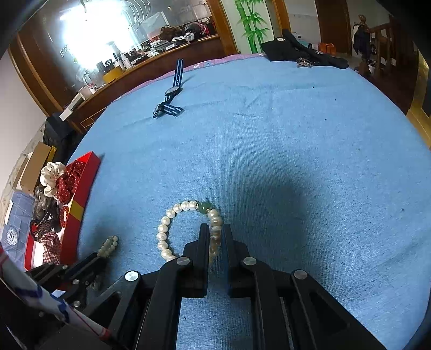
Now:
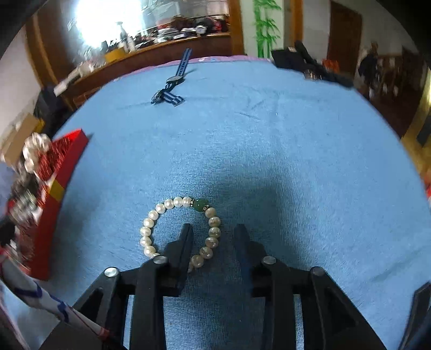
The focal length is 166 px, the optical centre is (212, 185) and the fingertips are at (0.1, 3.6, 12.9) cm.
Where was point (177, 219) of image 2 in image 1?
[186, 223]
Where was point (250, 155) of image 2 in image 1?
[248, 154]
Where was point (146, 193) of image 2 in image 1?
[157, 202]
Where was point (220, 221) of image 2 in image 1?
[223, 220]
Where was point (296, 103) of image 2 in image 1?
[292, 94]
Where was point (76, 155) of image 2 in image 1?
[90, 176]
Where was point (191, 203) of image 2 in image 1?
[196, 206]
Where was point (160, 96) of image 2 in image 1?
[161, 109]
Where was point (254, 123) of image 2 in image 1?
[250, 121]
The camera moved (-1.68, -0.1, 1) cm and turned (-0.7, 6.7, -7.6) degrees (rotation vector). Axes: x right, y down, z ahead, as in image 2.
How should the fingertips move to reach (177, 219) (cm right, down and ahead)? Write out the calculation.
Match in image 1: (186, 223)
Lens distortion: small
Corrected for the turn = (186, 223) rotated by (0.7, -6.7, 7.6) degrees = (161, 217)
Parallax in x = 161 − 177 = -16 px
Pixels from centre = 161 − 212 = -51 px
Depth = (focal length × move right − pixels from centre × move ahead) / parallax = (166 × (-1.68) − (-51) × 1) / (-16) = (-278.88 − (-51)) / (-16) = -227.88 / (-16) = 14.2 cm
Right of the camera = (x − centre x) × depth / focal length = (177 − 212) × 14.2 / 166 = -3.0 cm
Down from the camera = (y − centre y) × depth / focal length = (219 − 185) × 14.2 / 166 = 2.9 cm
Offset = (right, down, depth) − fingertips = (-3.0, 2.9, 14.2) − (0.1, 3.6, 12.9) = (-3.1, -0.7, 1.3) cm
Would the fingertips close on that exact spot? maybe
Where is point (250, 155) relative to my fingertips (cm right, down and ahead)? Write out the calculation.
Match in image 1: (248, 154)
Lens distortion: small
Corrected for the turn = (248, 154) rotated by (0.7, -6.7, 7.6) degrees = (232, 156)
Parallax in x = 232 − 250 = -18 px
Pixels from centre = 232 − 212 = 20 px
Depth = (focal length × move right − pixels from centre × move ahead) / parallax = (166 × (-1.68) − 20 × 1) / (-18) = (-278.88 − 20) / (-18) = -298.88 / (-18) = 16.6 cm
Right of the camera = (x − centre x) × depth / focal length = (250 − 212) × 16.6 / 166 = 3.8 cm
Down from the camera = (y − centre y) × depth / focal length = (155 − 185) × 16.6 / 166 = -3.0 cm
Offset = (right, down, depth) − fingertips = (3.8, -3.0, 16.6) − (0.1, 3.6, 12.9) = (3.7, -6.6, 3.7) cm
Would the fingertips close on that exact spot? no
